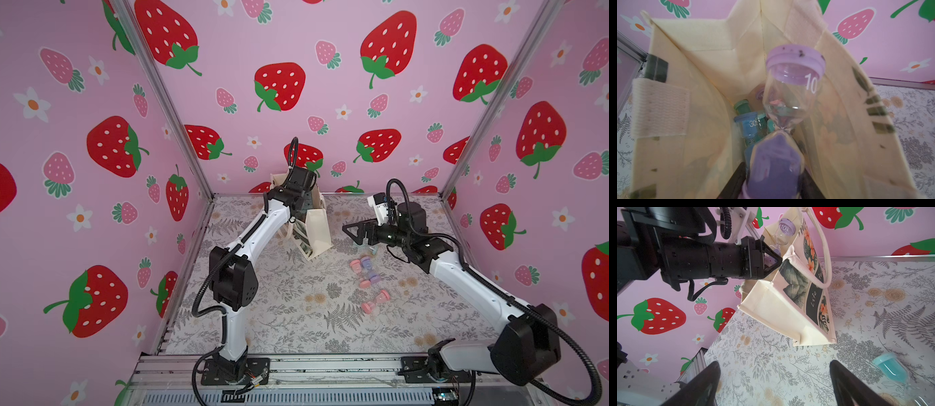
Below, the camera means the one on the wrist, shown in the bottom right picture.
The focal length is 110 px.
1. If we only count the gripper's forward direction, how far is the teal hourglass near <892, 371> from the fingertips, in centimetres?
Around 7.8cm to go.
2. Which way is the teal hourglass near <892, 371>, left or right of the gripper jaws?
Right, judging by the image.
